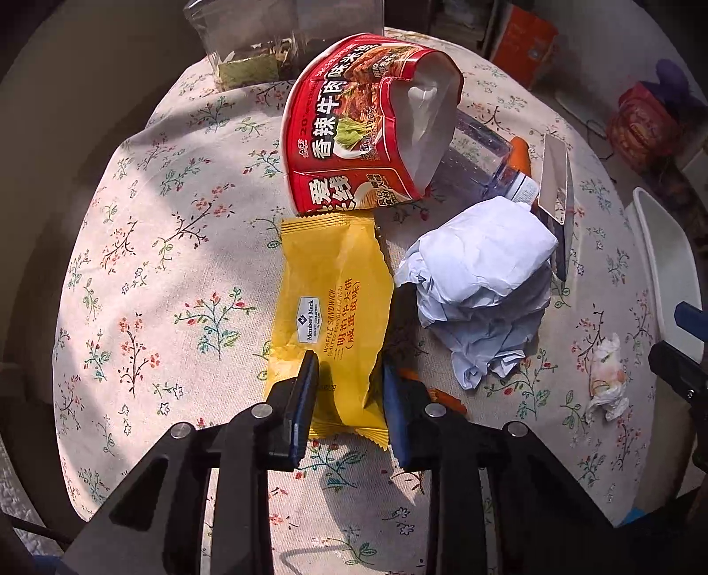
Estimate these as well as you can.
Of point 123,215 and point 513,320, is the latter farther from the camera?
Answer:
No.
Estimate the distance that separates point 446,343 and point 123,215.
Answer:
It comes to 28.8 centimeters.
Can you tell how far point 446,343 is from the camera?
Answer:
13.7 centimeters from the camera.
